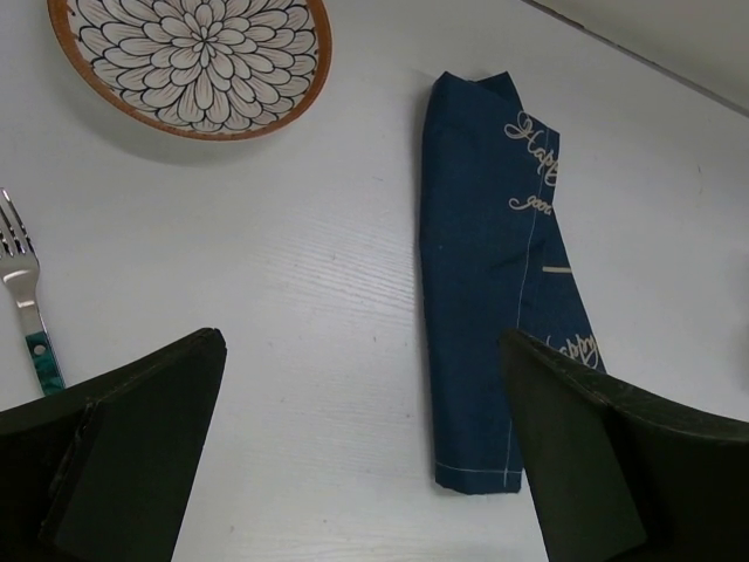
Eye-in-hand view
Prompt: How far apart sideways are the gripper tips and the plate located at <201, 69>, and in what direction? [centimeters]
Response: left: 13.9

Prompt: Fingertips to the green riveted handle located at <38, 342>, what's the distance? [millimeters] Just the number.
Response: 273

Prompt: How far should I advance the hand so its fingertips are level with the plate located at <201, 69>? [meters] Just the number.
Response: 0.297

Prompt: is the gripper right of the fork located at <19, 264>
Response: Yes

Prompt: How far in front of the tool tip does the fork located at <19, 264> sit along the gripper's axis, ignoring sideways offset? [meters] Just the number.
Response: 0.129

